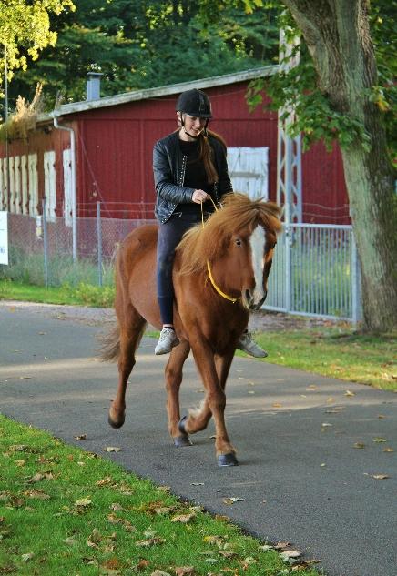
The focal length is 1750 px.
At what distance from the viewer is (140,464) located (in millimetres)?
12416

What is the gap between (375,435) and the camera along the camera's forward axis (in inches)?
541

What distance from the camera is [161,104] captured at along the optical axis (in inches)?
1722

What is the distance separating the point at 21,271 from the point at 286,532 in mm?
31714

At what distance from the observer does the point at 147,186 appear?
4529 cm

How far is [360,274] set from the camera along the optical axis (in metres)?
25.4

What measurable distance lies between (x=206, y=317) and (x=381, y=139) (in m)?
10.9

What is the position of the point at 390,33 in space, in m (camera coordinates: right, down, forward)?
(2.76, -3.67, 25.22)

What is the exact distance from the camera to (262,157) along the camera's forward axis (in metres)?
40.7

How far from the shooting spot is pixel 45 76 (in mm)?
66802

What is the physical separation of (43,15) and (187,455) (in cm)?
3293

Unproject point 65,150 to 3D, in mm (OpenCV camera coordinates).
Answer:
(-3521, -3629, 46185)

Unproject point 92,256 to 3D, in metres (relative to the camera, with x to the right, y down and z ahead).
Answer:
(-2.29, -0.69, 37.80)

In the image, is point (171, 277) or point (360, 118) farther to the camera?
point (360, 118)

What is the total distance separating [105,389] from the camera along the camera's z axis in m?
17.4

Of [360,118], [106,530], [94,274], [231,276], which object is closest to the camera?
[106,530]

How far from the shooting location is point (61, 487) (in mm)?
11374

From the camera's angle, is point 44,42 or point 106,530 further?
point 44,42

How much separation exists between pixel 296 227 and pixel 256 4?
482cm

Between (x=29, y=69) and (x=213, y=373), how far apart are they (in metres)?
55.5

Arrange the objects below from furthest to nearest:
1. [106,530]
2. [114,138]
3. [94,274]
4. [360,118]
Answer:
[114,138] > [94,274] > [360,118] > [106,530]

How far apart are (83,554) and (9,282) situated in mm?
31017

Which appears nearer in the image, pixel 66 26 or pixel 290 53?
pixel 290 53
